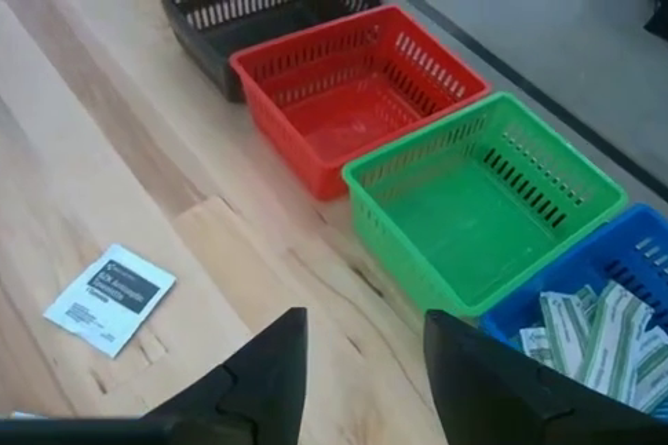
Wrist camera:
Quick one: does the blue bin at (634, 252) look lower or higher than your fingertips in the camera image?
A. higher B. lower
A.
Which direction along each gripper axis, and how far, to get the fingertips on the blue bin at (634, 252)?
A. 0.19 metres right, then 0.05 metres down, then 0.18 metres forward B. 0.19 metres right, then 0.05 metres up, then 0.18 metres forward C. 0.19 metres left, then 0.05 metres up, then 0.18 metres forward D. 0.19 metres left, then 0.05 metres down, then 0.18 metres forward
A.
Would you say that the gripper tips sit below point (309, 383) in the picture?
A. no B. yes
A.
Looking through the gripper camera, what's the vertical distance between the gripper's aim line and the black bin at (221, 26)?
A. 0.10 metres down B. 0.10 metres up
B.
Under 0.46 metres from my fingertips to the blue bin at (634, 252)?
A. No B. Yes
B.
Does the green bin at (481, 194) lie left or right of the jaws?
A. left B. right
B.
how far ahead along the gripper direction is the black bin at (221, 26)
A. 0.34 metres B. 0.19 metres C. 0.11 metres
A.
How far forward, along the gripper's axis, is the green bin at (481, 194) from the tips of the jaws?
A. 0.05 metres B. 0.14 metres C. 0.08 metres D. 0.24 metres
D.
